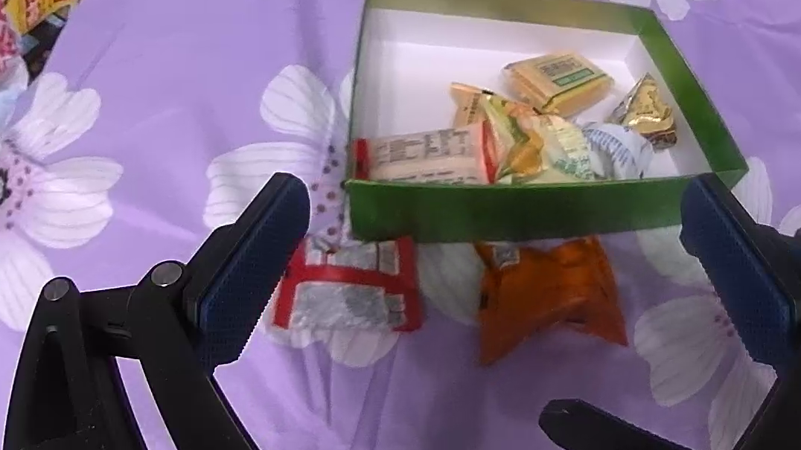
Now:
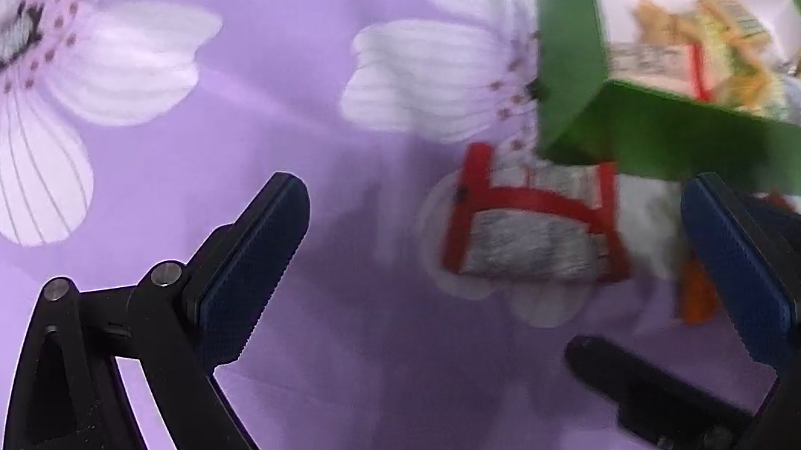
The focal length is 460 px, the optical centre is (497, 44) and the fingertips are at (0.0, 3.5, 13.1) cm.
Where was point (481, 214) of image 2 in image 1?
[299, 286]
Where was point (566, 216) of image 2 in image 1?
[362, 283]
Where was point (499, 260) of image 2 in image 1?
[310, 318]
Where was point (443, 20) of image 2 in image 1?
[275, 140]
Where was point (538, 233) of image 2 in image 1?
[336, 298]
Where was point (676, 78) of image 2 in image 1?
[463, 156]
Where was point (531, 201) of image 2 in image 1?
[330, 274]
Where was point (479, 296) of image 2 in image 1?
[302, 344]
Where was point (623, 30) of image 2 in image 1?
[438, 113]
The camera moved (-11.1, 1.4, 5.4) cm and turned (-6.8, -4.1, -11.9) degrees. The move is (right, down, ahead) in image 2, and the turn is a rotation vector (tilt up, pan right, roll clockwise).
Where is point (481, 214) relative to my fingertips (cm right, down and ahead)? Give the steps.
Match in image 1: (299, 286)
Lens distortion: too large to triangulate
Estimated depth ≈ 17.9 cm
Right of the camera ≈ -0.6 cm
Down from the camera ≈ 7.0 cm
From the fingertips = (right, down, depth) − fingertips = (-0.6, 7.0, 17.9) − (0.0, 3.5, 13.1) = (-0.6, 3.5, 4.8) cm
If I closed now, would that point be between the fingertips? no
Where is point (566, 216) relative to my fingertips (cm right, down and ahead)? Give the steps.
Match in image 1: (362, 283)
Lens distortion: too large to triangulate
Estimated depth ≈ 18.5 cm
Right of the camera ≈ 3.0 cm
Down from the camera ≈ 7.4 cm
From the fingertips = (right, down, depth) − fingertips = (3.0, 7.4, 18.5) − (0.0, 3.5, 13.1) = (3.0, 3.9, 5.4) cm
If I closed now, would that point be between the fingertips? no
